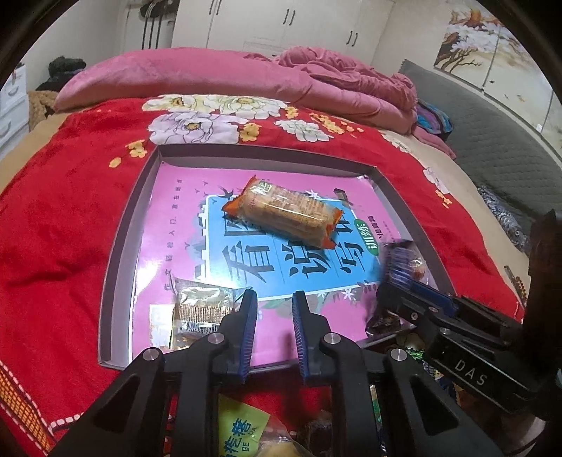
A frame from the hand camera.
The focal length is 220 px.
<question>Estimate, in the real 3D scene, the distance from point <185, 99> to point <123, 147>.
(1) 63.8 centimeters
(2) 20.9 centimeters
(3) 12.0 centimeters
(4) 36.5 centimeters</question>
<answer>(2) 20.9 centimeters</answer>
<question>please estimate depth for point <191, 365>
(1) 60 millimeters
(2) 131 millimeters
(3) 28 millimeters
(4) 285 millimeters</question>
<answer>(1) 60 millimeters</answer>
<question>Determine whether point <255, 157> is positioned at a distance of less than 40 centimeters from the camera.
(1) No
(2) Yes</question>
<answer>(2) Yes</answer>
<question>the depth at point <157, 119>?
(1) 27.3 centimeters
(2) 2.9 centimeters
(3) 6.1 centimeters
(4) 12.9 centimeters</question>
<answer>(1) 27.3 centimeters</answer>
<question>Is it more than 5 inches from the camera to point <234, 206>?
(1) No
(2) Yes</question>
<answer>(2) Yes</answer>
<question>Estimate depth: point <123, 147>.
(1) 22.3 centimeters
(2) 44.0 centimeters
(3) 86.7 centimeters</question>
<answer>(1) 22.3 centimeters</answer>
